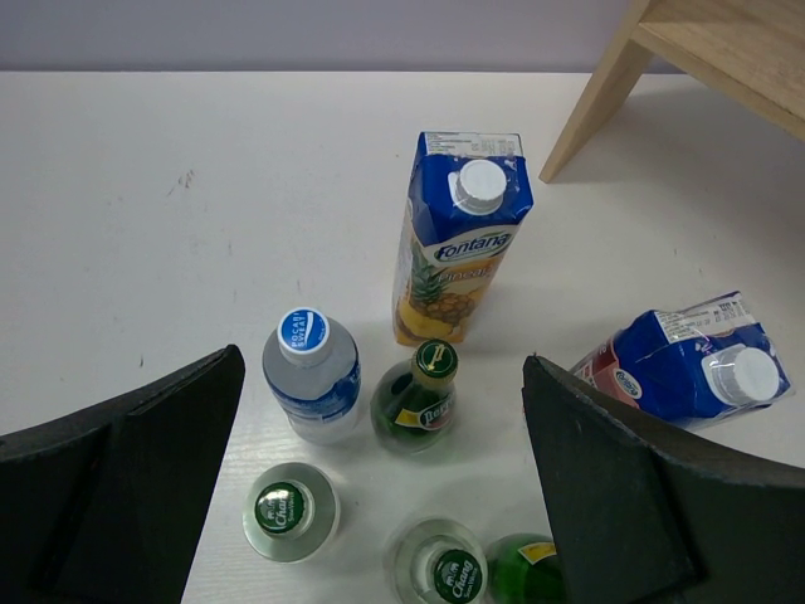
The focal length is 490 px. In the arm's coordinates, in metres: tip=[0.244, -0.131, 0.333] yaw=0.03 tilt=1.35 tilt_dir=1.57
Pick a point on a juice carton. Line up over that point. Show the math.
Juice carton: at (471, 200)
Where the gripper would land: (348, 485)
Error right in the image ≈ 0.057 m
Error up in the image ≈ 0.135 m
Image right, in the arm's axes = (cos(yaw), sin(yaw)) = (cos(0.03), sin(0.03)) = (1.000, 0.030)
Image up, in the arm's axes = (-sin(yaw), cos(yaw)) = (-0.030, 1.000)
Move = error right × image right + error up × image up = 0.057 × (1.000, 0.030) + 0.135 × (-0.030, 1.000) = (0.053, 0.137) m
Target = tip + move = (0.244, -0.131) + (0.053, 0.137) = (0.297, 0.006) m
Length of the move = √(0.053² + 0.137²) = 0.147 m
Lined up to begin with (within 0.02 m)? 0.147 ≥ 0.02, so no
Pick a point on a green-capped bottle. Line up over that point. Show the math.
Green-capped bottle: at (415, 395)
Where the gripper would land: (348, 485)
Error right in the image ≈ 0.038 m
Error up in the image ≈ 0.043 m
Image right, in the arm's axes = (cos(yaw), sin(yaw)) = (cos(0.03), sin(0.03)) = (1.000, 0.030)
Image up, in the arm's axes = (-sin(yaw), cos(yaw)) = (-0.030, 1.000)
Move = error right × image right + error up × image up = 0.038 × (1.000, 0.030) + 0.043 × (-0.030, 1.000) = (0.037, 0.044) m
Target = tip + move = (0.244, -0.131) + (0.037, 0.044) = (0.281, -0.087) m
Length of the move = √(0.037² + 0.044²) = 0.057 m
Lined up to begin with (within 0.02 m)? 0.057 ≥ 0.02, so no
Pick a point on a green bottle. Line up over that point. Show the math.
Green bottle: at (523, 563)
Where the gripper would land: (348, 485)
Error right in the image ≈ 0.118 m
Error up in the image ≈ -0.059 m
Image right, in the arm's axes = (cos(yaw), sin(yaw)) = (cos(0.03), sin(0.03)) = (1.000, 0.030)
Image up, in the arm's axes = (-sin(yaw), cos(yaw)) = (-0.030, 1.000)
Move = error right × image right + error up × image up = 0.118 × (1.000, 0.030) + (-0.059) × (-0.030, 1.000) = (0.120, -0.055) m
Target = tip + move = (0.244, -0.131) + (0.120, -0.055) = (0.364, -0.186) m
Length of the move = √(0.120² + (-0.055)²) = 0.132 m
Lined up to begin with (within 0.02 m)? 0.132 ≥ 0.02, so no
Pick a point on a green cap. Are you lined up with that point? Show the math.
Green cap: at (457, 571)
Where the gripper would land: (348, 485)
Error right in the image ≈ 0.056 m
Error up in the image ≈ -0.062 m
Image right, in the arm's axes = (cos(yaw), sin(yaw)) = (cos(0.03), sin(0.03)) = (1.000, 0.030)
Image up, in the arm's axes = (-sin(yaw), cos(yaw)) = (-0.030, 1.000)
Move = error right × image right + error up × image up = 0.056 × (1.000, 0.030) + (-0.062) × (-0.030, 1.000) = (0.058, -0.060) m
Target = tip + move = (0.244, -0.131) + (0.058, -0.060) = (0.302, -0.191) m
Length of the move = √(0.058² + (-0.060)²) = 0.083 m
Lined up (within 0.02 m)? 0.083 ≥ 0.02, so no
